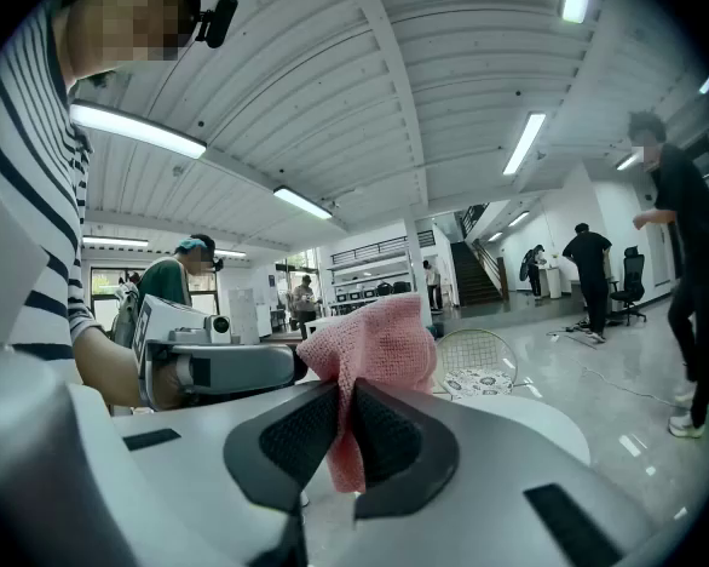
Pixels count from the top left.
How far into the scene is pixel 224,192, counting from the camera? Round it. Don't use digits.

Seven feet

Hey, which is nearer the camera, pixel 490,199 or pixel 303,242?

Pixel 490,199

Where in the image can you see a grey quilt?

Not found

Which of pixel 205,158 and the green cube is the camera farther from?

Not in view

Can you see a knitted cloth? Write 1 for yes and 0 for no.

1

